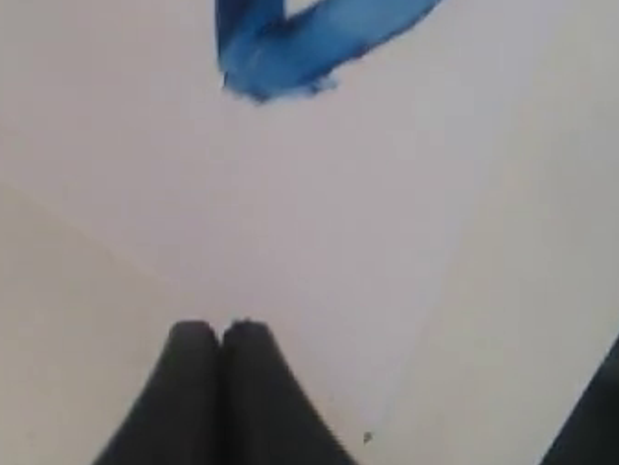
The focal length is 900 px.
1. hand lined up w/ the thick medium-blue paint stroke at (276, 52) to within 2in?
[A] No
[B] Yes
[B] Yes
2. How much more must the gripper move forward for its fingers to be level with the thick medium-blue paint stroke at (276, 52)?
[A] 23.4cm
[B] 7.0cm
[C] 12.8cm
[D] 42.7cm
[A] 23.4cm
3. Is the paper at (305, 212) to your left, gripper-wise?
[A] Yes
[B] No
[B] No
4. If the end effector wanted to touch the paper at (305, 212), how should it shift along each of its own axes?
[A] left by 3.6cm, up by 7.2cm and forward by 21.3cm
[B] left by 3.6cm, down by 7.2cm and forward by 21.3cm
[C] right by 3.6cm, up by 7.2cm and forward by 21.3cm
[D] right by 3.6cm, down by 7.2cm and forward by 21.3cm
[D] right by 3.6cm, down by 7.2cm and forward by 21.3cm
